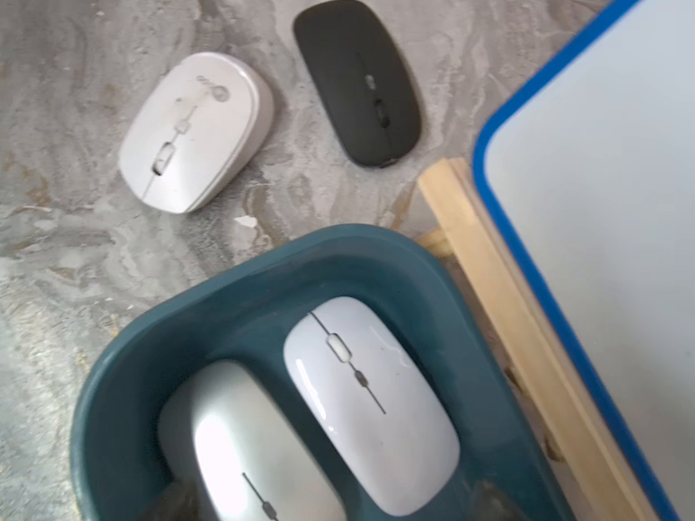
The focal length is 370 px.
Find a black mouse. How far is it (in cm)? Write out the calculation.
Pixel: (346, 45)
Edge pixels: (328, 2), (396, 159)
Apparent span = sqrt((396 - 328)^2 + (159 - 2)^2) = 171 px
Real span ≈ 11.2 cm
Distance = focal length * real span / apparent span = 370 * 11.2 / 171 = 24.2 cm
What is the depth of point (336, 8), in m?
0.245
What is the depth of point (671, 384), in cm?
12.4
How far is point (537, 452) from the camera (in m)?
0.158
